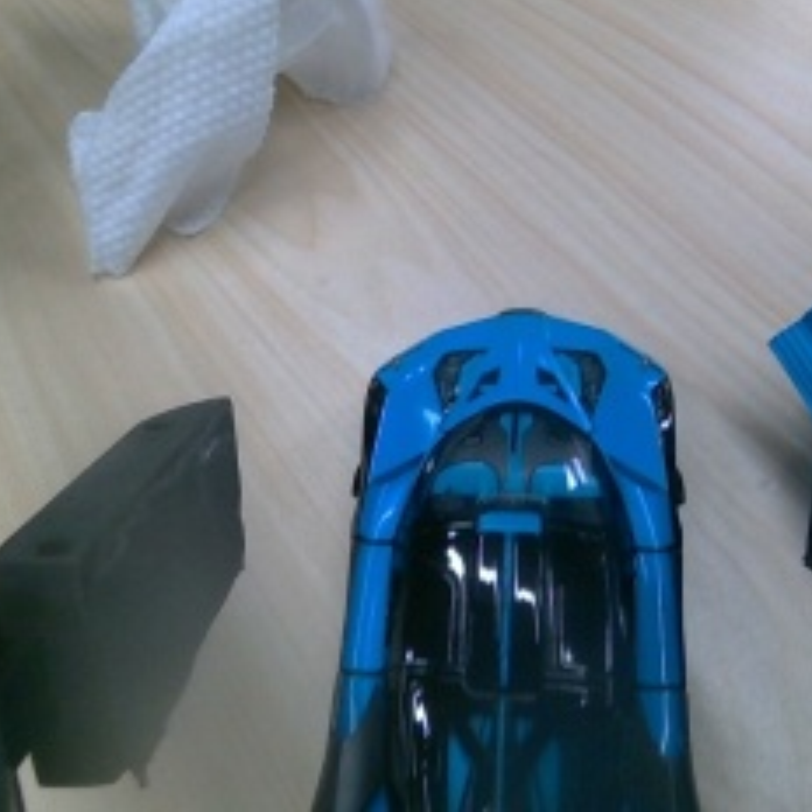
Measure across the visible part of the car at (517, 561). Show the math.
Physical span ≈ 6.3 cm
Opposite edges: (351, 561), (680, 561)
Span in the image = 680 - 351 = 329 px
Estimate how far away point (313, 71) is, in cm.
25.7
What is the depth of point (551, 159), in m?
0.234
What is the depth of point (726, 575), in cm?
16.2
